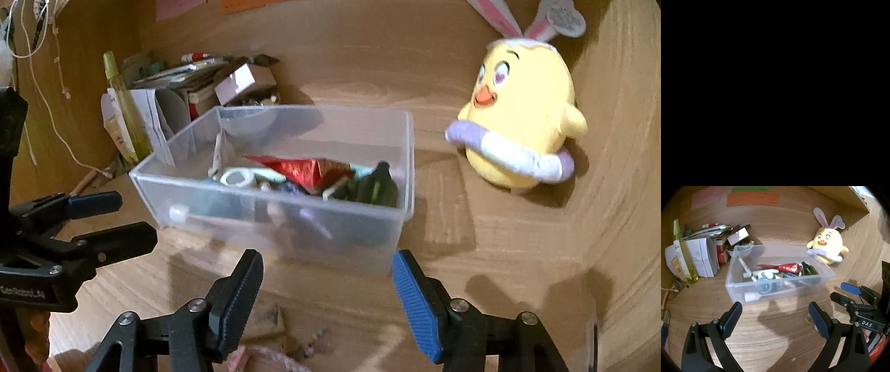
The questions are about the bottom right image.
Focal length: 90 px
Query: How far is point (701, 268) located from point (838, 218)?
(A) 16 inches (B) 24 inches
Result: B
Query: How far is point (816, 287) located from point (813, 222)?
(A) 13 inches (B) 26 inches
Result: A
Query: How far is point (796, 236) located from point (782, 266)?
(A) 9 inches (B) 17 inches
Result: A
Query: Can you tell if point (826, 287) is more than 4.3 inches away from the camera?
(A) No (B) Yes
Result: B
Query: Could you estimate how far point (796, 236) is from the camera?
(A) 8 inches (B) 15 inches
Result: B
